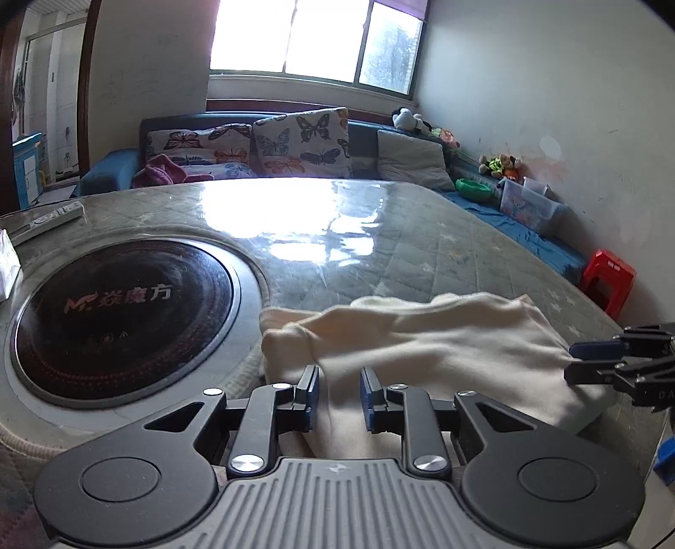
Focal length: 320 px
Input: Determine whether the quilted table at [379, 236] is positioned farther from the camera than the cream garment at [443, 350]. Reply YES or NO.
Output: YES
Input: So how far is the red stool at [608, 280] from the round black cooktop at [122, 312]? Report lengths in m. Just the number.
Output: 2.047
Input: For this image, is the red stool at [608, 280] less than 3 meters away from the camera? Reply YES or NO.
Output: YES
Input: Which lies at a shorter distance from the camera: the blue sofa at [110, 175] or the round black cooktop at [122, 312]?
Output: round black cooktop
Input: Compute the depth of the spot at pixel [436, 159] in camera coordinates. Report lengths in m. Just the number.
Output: 2.226
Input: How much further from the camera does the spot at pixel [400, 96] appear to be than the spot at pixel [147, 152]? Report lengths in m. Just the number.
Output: 1.417
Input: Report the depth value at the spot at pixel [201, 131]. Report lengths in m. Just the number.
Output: 1.480
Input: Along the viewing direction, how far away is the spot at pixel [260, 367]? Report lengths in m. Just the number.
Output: 0.206
